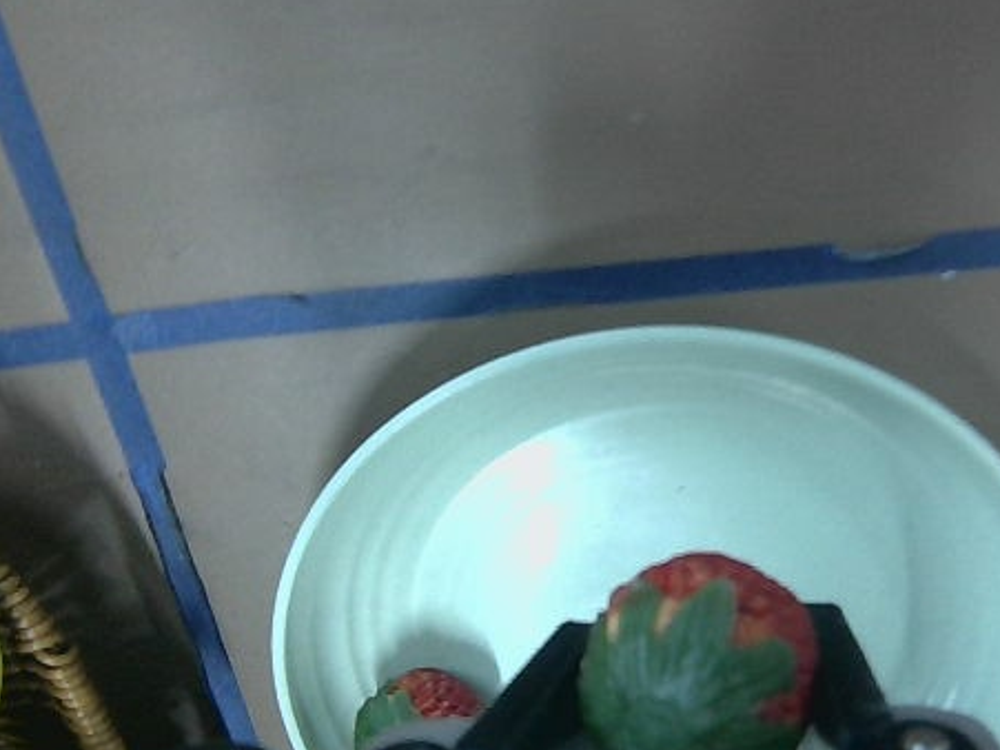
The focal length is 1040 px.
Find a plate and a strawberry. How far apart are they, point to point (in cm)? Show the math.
Plate: at (584, 458), depth ≈ 24.8 cm
Strawberry: at (701, 649), depth ≈ 12.6 cm
Offset across the image ≈ 2.6 cm
Depth offset = 24.8 − 12.6 = 12.2 cm
Total distance = √(offset across the image² + depth offset²) = √(2.6² + 12.2²) = 12.5 cm
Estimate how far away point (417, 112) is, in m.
0.222
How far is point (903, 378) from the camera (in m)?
0.249
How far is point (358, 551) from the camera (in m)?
0.250
